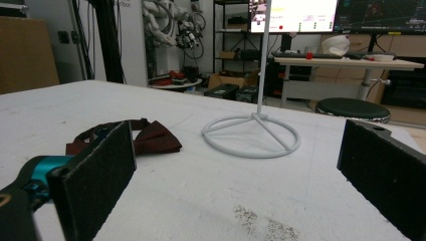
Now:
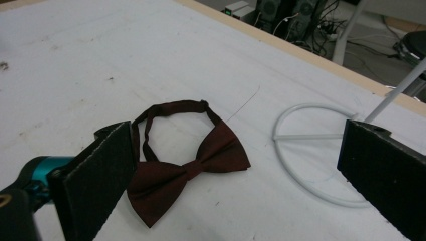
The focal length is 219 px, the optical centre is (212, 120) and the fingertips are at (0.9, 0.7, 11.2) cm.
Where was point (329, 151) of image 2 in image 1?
[248, 135]
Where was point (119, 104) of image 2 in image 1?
[68, 133]
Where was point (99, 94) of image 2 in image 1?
[51, 130]
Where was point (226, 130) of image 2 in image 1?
[159, 125]
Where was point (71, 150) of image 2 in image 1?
[15, 161]
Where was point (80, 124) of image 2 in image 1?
[28, 146]
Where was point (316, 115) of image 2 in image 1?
[238, 121]
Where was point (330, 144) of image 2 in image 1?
[249, 132]
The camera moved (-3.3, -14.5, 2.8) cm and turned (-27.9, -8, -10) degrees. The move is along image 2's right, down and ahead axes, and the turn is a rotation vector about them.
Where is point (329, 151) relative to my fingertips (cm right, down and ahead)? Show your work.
Same point in image 1: (248, 135)
Lens distortion: small
Corrected for the turn = (248, 135) rotated by (27.9, 8, 10) degrees = (292, 32)
Shift in y = 32 − 151 = -119 px
Pixels from centre = 32 − 120 = -88 px
Depth = (focal length × move down − pixels from centre × move ahead) / shift = (219 × (-14.5) − (-88) × 2.8) / (-119) = (-3175.5 − (-246.4)) / (-119) = -2929.1 / (-119) = 24.6 cm
Right of the camera = (x − centre x) × depth / focal length = (329 − 212) × 24.6 / 219 = 13.1 cm
Down from the camera = (y − centre y) × depth / focal length = (151 − 120) × 24.6 / 219 = 3.5 cm
From the fingertips = (right, down, depth) − fingertips = (13.1, 3.5, 24.6) − (0.9, 0.7, 11.2) = (12.2, 2.8, 13.4) cm
Would the fingertips close on that exact spot? no
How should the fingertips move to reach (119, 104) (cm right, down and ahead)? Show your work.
Same point in image 1: (68, 133)
Lens distortion: small
Corrected for the turn = (68, 133) rotated by (27.9, 8, 10) degrees = (104, -1)
Shift in y = -1 − 104 = -105 px
Pixels from centre = -1 − 120 = -121 px
Depth = (focal length × move down − pixels from centre × move ahead) / shift = (219 × (-14.5) − (-121) × 2.8) / (-105) = (-3175.5 − (-338.8)) / (-105) = -2836.7 / (-105) = 27.0 cm
Right of the camera ≈ -11.6 cm
Down from the camera ≈ -1.9 cm
From the fingertips = (right, down, depth) − fingertips = (-11.6, -1.9, 27.0) − (0.9, 0.7, 11.2) = (-12.5, -2.6, 15.8) cm
Would the fingertips close on that exact spot? no
